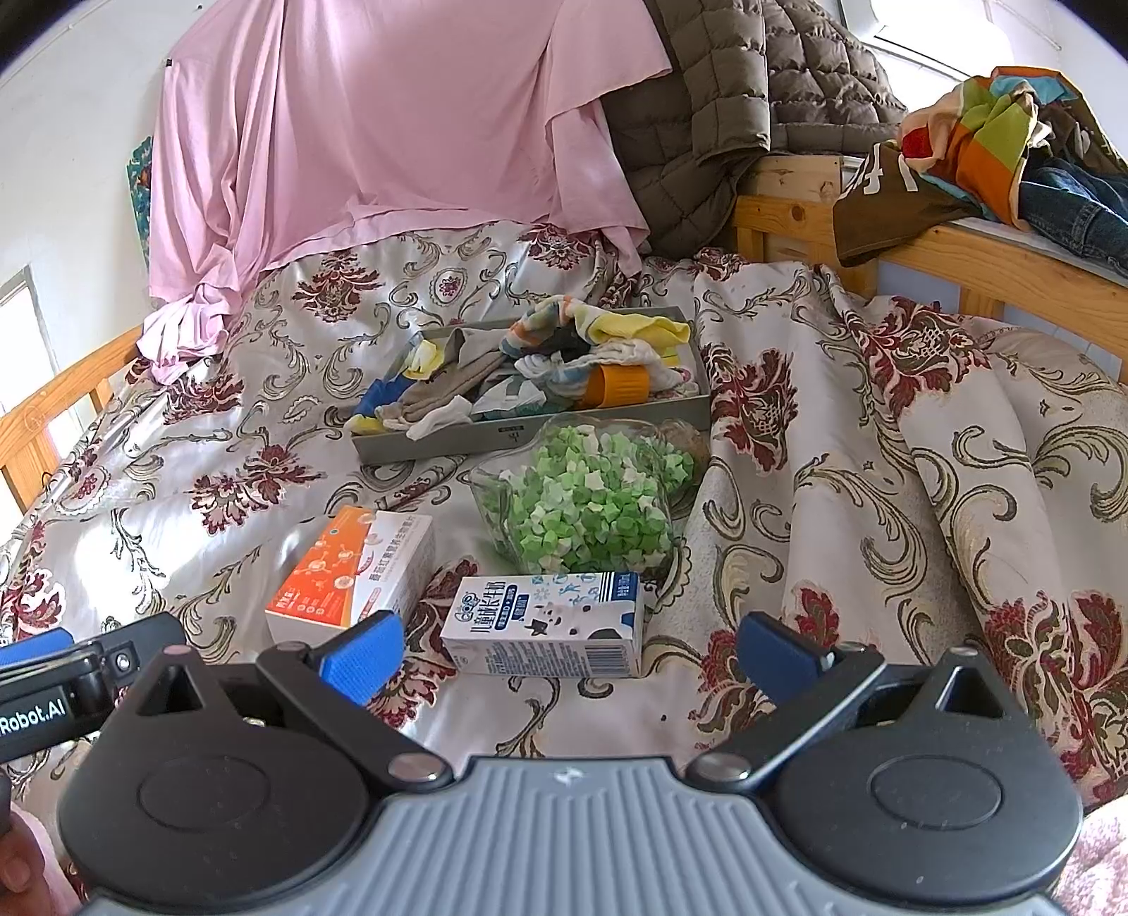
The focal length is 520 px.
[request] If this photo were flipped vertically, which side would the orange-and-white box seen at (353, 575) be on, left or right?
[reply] Left.
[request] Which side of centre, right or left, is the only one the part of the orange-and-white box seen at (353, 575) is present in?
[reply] Left.
